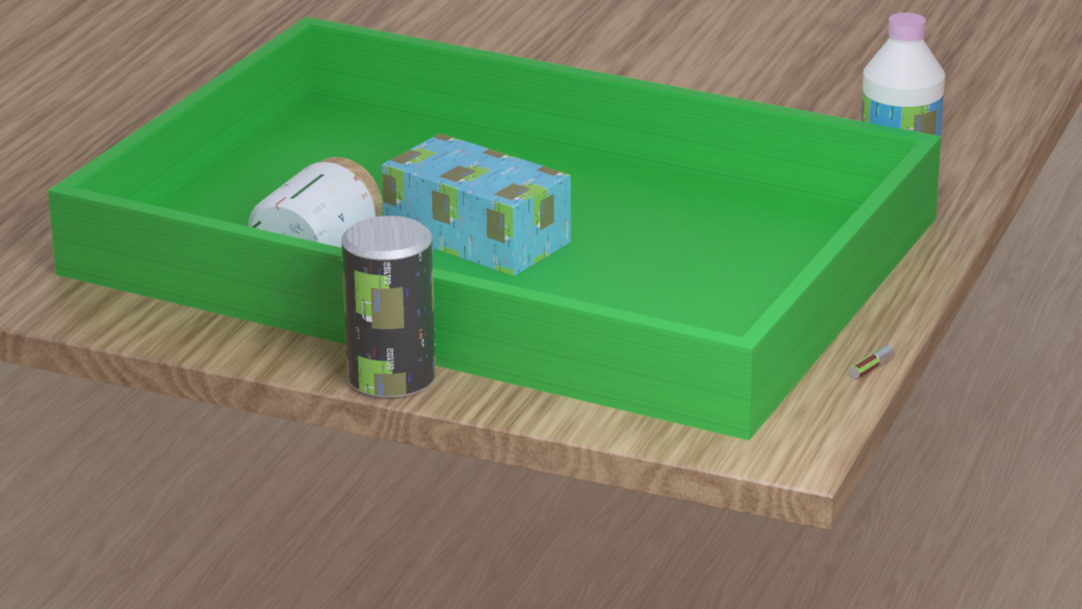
* **depth of the can @ (389, 306):** 2.08 meters
* **the spot at (421, 168) vs the spot at (99, 607) closest:** the spot at (421, 168)
* **the box @ (480, 202) observed depth:** 2.28 meters
* **the battery @ (871, 362) depth:** 2.15 meters
* **camera range gap the spot at (521, 79) over the spot at (718, 489):** 0.46 meters
* **viewer distance to the spot at (265, 130):** 2.53 meters
